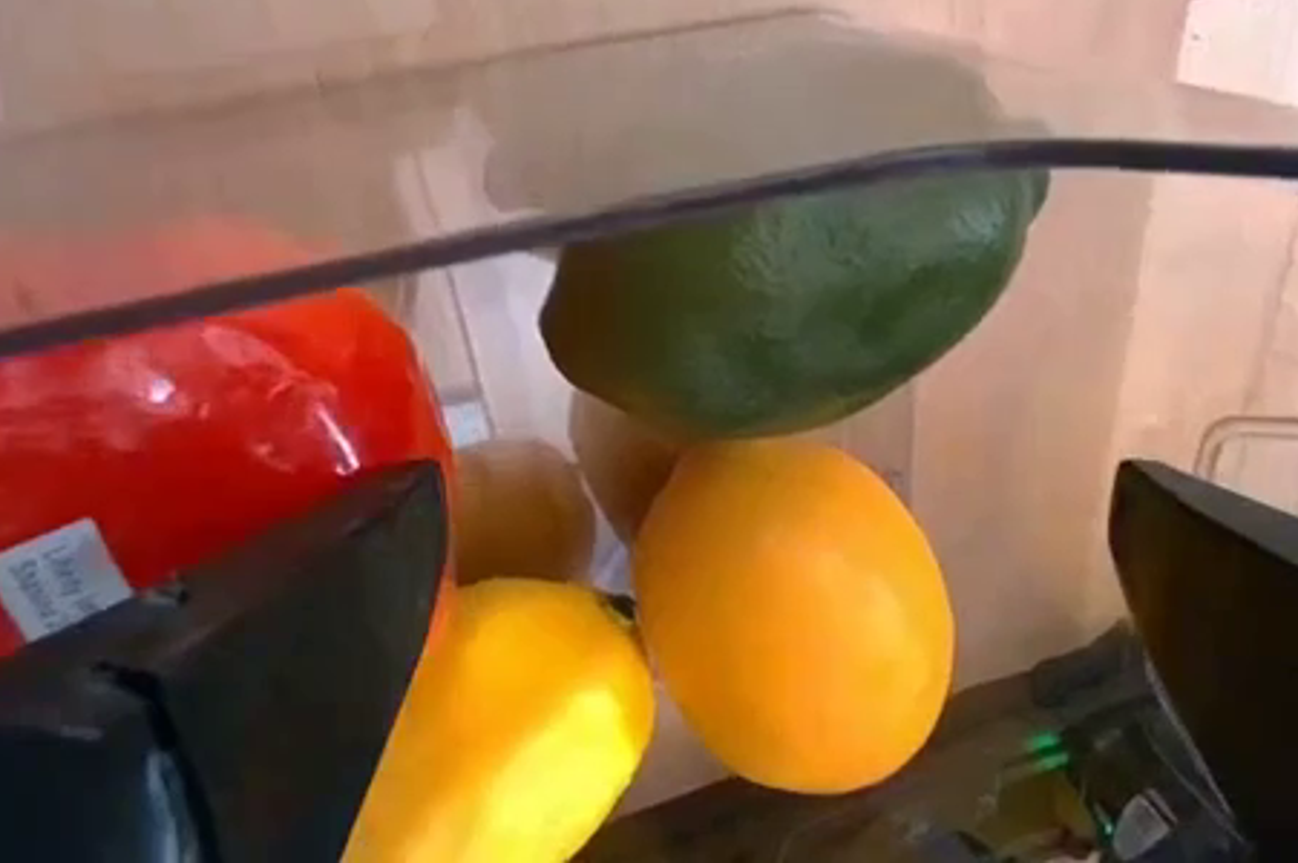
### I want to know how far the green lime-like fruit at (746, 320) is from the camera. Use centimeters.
11.8 centimeters

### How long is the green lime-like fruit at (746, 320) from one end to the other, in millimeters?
64 millimeters

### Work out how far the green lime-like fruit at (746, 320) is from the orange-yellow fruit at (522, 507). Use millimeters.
88 millimeters

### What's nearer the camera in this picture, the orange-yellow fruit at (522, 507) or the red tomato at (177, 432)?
the red tomato

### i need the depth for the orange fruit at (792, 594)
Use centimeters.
15.4 centimeters

